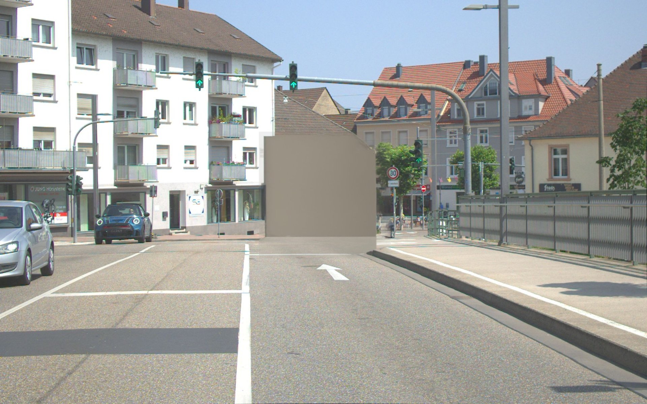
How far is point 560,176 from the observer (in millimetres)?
73135

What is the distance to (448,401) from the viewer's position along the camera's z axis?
838 centimetres

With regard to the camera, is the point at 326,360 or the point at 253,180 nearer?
the point at 326,360

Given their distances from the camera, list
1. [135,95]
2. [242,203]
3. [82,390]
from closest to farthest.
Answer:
1. [82,390]
2. [135,95]
3. [242,203]

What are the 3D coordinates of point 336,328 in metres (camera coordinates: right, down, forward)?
(0.16, 1.42, 12.68)

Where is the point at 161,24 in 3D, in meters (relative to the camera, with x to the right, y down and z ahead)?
(-10.20, -11.02, 73.78)

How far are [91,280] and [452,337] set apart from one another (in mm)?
9467

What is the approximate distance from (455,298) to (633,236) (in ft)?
16.7

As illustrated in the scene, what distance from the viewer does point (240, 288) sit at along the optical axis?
17.9 meters

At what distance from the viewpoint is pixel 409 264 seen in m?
24.5

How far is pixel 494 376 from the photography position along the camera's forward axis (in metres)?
9.45

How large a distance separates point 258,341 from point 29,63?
5146 centimetres

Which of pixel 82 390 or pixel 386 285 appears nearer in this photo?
pixel 82 390

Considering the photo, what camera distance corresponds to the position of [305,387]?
8.89 m

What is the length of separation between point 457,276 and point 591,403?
34.6ft

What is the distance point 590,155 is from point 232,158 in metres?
23.5

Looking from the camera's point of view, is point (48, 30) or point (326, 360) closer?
point (326, 360)

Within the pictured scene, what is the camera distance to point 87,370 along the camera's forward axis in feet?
31.6

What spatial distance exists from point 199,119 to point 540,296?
60824 mm

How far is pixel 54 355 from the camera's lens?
417 inches

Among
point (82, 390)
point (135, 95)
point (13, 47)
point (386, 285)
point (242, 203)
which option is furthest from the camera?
point (242, 203)

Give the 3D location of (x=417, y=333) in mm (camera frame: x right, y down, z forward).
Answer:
(1020, 1433, 12308)

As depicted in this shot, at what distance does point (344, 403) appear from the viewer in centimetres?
823
